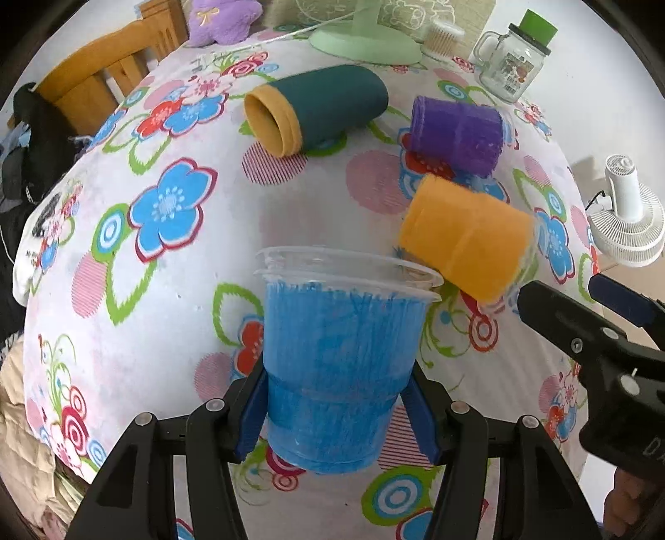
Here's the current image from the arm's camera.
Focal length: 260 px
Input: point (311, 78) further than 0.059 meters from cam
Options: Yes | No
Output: Yes
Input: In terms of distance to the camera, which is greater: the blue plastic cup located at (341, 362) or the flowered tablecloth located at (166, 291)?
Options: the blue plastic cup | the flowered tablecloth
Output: the flowered tablecloth
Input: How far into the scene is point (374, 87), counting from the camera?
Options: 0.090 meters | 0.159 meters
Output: 0.159 meters
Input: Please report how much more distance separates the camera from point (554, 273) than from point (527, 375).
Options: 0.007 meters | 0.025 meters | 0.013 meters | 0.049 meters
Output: 0.025 meters
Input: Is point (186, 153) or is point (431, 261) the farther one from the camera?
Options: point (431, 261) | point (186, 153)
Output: point (186, 153)
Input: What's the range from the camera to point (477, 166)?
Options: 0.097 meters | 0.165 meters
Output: 0.165 meters
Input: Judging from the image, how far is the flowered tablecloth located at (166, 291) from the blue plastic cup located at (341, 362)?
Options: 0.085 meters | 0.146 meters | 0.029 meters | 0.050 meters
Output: 0.146 meters
